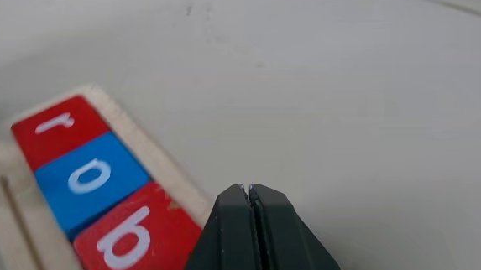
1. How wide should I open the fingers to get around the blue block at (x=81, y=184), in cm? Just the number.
3.1
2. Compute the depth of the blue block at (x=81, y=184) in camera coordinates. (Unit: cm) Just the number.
11.0
